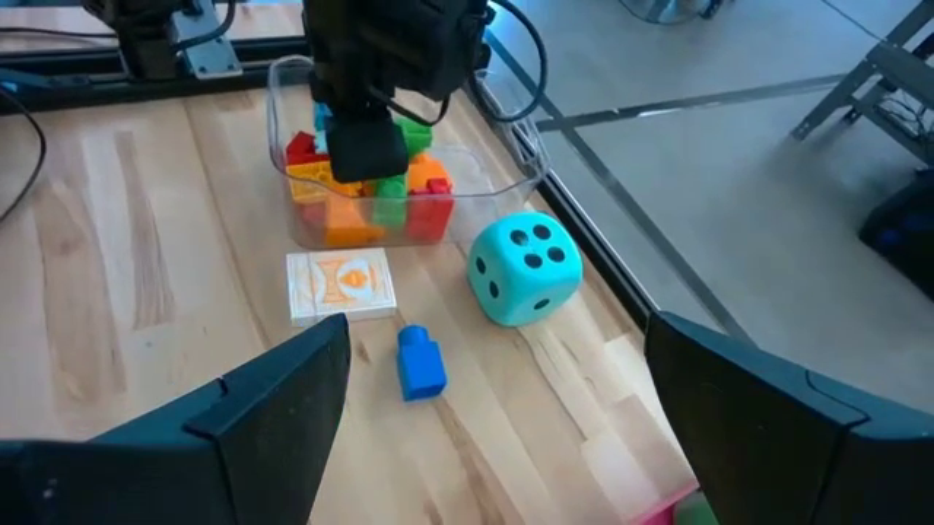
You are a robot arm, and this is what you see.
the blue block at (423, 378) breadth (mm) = 36
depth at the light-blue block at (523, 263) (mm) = 414
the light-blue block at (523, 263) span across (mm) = 106
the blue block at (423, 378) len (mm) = 61
